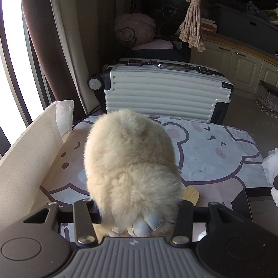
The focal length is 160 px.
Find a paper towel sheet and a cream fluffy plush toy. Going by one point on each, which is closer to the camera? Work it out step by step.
Paper towel sheet: pixel (18, 158), depth ≈ 31.6 cm
Cream fluffy plush toy: pixel (131, 167), depth ≈ 10.3 cm
Compare the depths: 10.3 < 31.6
Answer: cream fluffy plush toy
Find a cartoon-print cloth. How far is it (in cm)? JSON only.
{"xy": [215, 154], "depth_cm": 47.0}
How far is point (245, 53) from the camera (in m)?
0.903
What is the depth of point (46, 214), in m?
0.082
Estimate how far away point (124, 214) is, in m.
0.092
